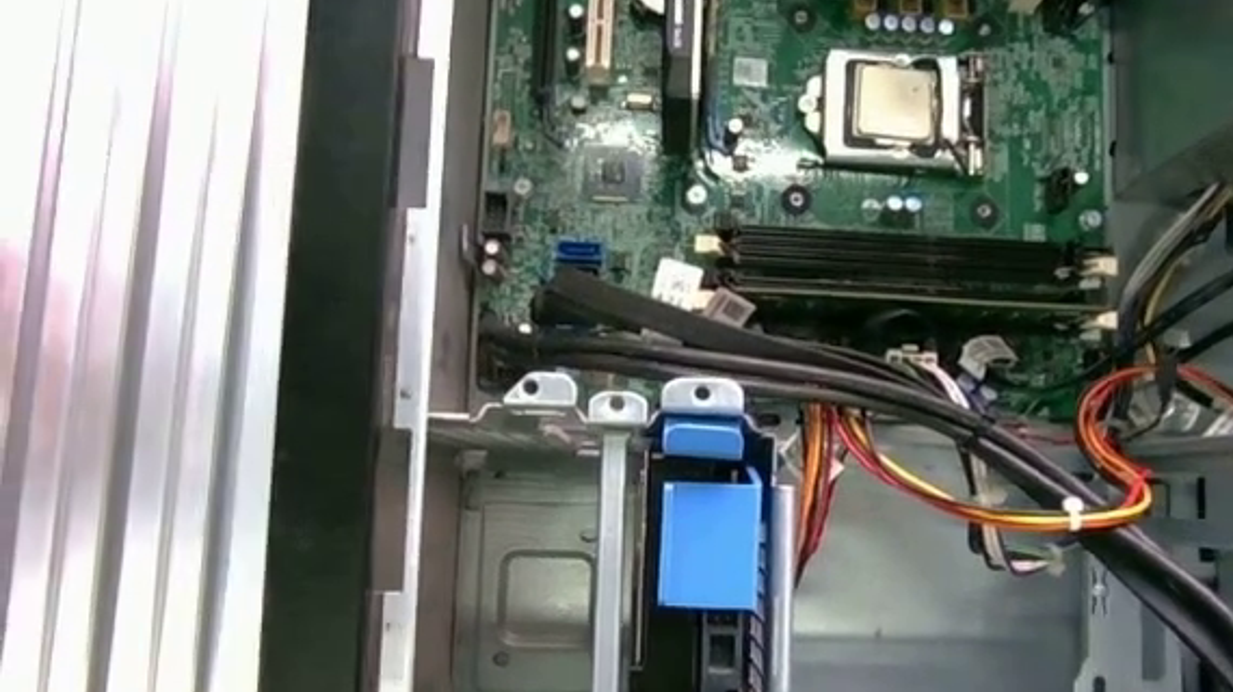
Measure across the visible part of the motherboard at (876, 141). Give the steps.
Physical span: about 24.6 cm
Edge pixels: (487, 141), (1106, 141)
Span in pixels = 1106 - 487 = 619 px
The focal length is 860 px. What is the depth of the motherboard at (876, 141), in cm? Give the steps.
Depth = focal length * physical span / span in pixels = 860 * 24.6 / 619 = 34.2 cm
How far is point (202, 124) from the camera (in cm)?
34.1
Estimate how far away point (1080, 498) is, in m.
0.251
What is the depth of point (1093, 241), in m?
0.337
